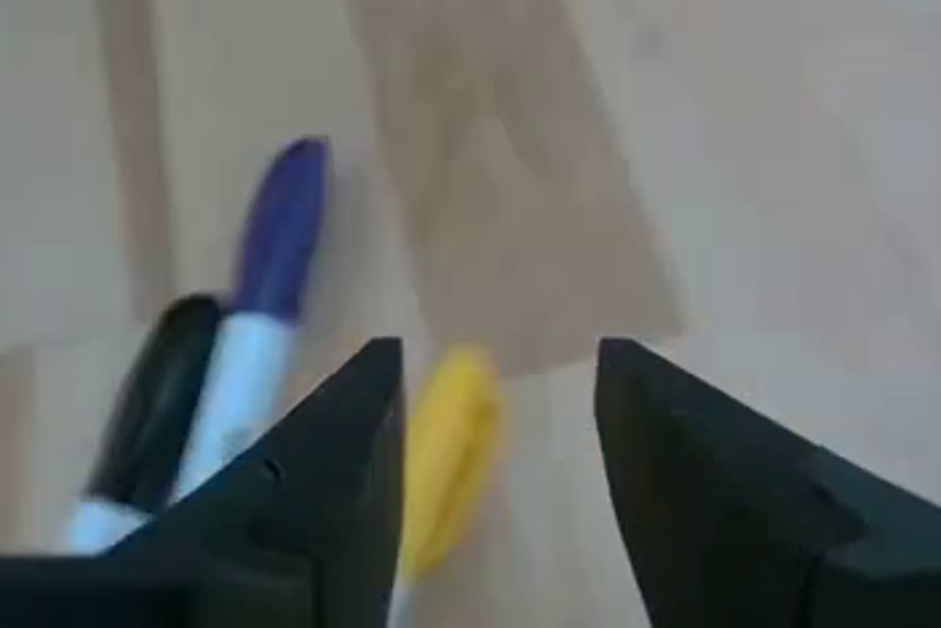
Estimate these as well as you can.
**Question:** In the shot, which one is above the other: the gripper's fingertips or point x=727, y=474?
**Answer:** the gripper's fingertips

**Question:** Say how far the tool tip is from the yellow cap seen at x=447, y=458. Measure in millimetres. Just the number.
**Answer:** 35

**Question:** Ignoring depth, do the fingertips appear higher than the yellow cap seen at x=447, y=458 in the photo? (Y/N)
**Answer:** Y

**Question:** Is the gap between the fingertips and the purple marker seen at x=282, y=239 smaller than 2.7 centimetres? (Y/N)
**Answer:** N

